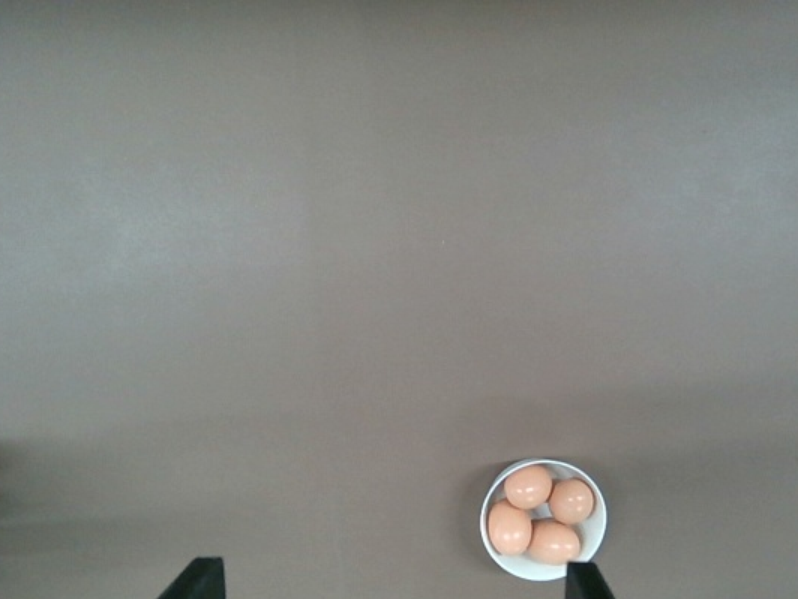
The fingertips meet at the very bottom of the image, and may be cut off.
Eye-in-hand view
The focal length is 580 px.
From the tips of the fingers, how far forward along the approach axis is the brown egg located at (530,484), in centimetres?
Roughly 36.4 centimetres
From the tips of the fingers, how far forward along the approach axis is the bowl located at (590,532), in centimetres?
Roughly 37.7 centimetres
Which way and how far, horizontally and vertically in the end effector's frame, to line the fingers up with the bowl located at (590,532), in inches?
Right: 6.3 inches, then down: 5.8 inches
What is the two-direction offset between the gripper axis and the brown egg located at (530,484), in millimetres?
Right: 99 millimetres, then down: 96 millimetres
